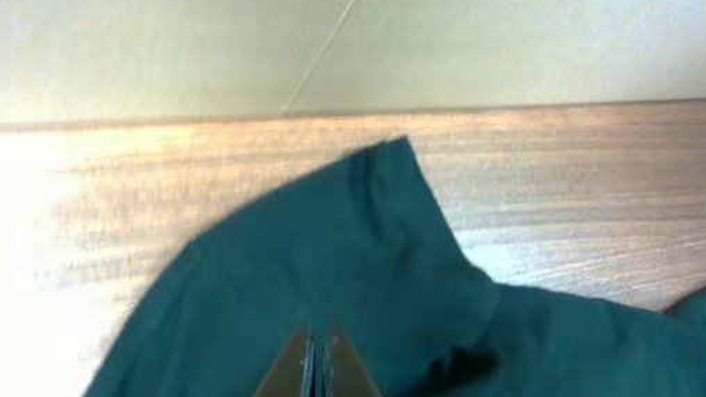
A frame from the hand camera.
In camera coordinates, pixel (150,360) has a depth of 22.8 centimetres.
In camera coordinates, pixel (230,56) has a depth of 22.8 centimetres.
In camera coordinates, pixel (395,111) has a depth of 35.1 centimetres.
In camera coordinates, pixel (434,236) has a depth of 32.3 centimetres.
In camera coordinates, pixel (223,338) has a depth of 24.5 centimetres.
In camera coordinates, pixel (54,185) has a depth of 24.4 centimetres.
